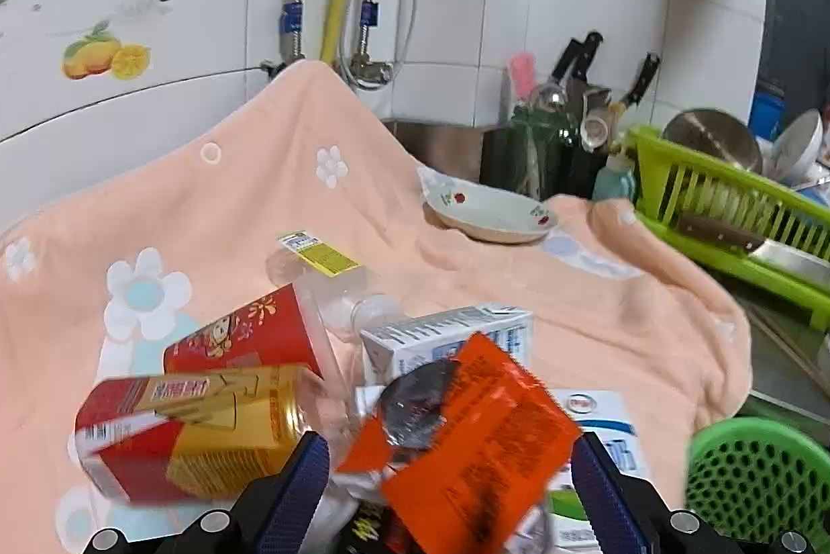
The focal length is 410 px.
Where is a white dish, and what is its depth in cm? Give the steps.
Pixel: (486, 213)
Opposite edges: (424, 195), (549, 231)
Span in the image = √((549 − 424)² + (231 − 195)²) = 130 px
Actual span ≈ 18.0 cm
Distance from the camera = focal length × actual span ÷ span in the image = 410 × 18.0 ÷ 130 = 56.8 cm
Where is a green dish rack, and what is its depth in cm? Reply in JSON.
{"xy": [680, 180], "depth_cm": 44.3}
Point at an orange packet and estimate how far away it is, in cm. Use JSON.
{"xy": [467, 492], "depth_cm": 15.6}
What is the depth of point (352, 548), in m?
0.18
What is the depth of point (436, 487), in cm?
15.0
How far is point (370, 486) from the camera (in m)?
0.16
